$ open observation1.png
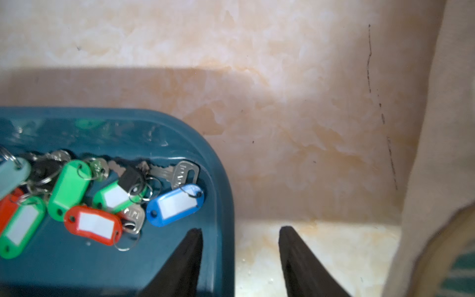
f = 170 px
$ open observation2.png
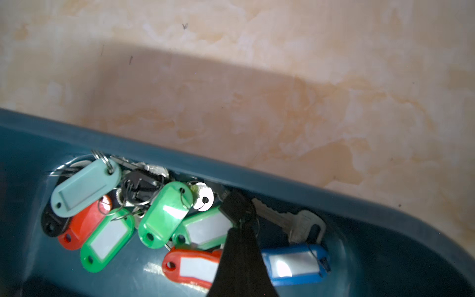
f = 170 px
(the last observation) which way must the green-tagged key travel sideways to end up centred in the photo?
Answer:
right
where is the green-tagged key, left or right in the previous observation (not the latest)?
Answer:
left
